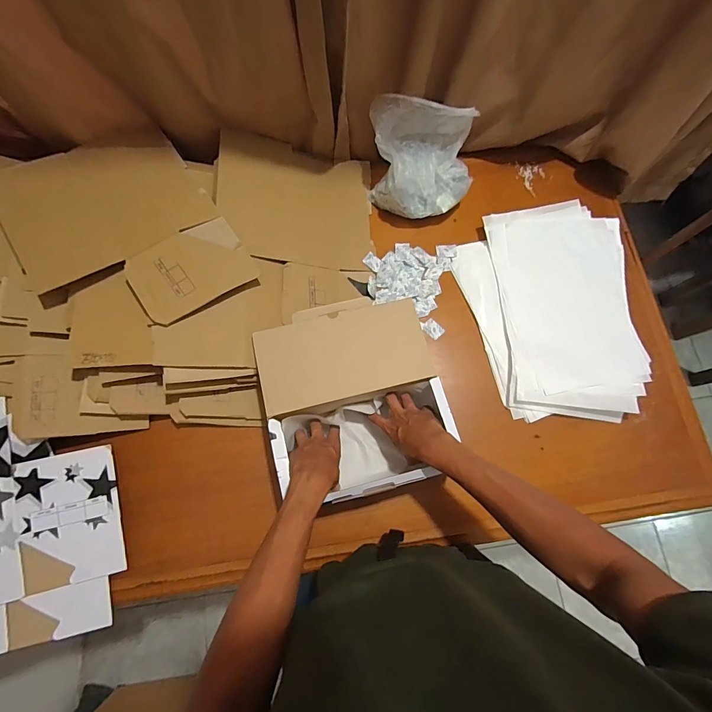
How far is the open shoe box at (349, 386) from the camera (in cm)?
64.4
